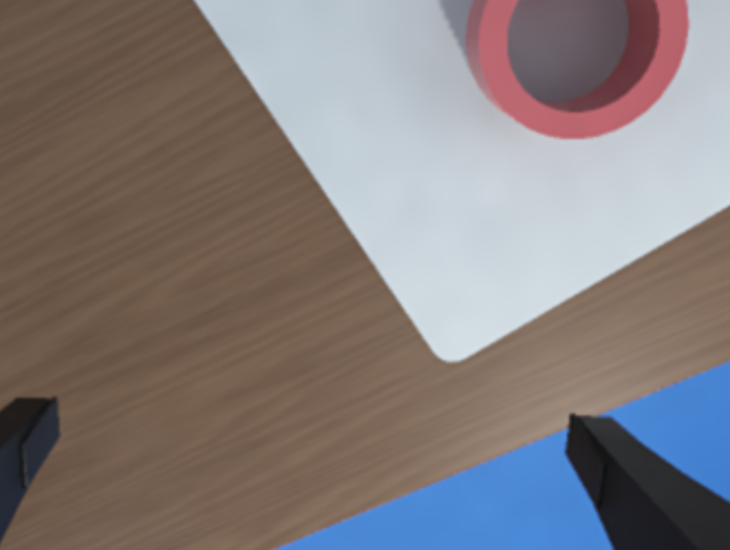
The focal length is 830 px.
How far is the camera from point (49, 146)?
49.0 centimetres

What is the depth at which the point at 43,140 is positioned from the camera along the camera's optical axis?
0.49 meters

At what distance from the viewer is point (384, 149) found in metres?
0.49

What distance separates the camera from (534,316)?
530mm

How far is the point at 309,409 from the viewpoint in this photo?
54.9 cm

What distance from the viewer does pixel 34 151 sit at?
49.1 centimetres

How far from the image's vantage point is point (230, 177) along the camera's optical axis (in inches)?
19.67

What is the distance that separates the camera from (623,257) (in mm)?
520

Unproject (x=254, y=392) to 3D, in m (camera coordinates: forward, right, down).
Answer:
(0.544, -0.073, 0.077)

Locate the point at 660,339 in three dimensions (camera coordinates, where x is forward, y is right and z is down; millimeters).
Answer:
(540, 184, 40)

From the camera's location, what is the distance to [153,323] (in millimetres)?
527
